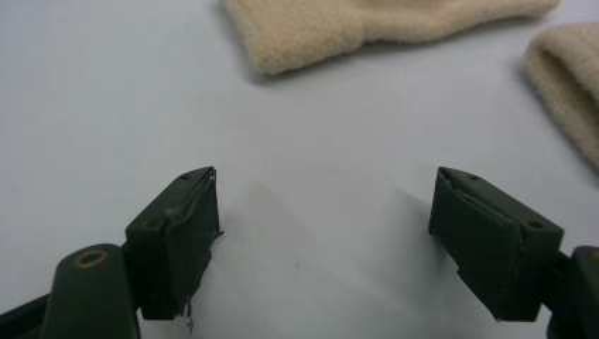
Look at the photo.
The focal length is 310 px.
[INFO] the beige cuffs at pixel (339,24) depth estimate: 5.3 inches
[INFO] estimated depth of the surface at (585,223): 4.3 inches
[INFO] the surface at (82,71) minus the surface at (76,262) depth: 3.3 inches
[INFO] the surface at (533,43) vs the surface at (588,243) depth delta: 1.2 inches
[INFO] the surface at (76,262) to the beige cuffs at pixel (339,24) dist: 5.0 inches
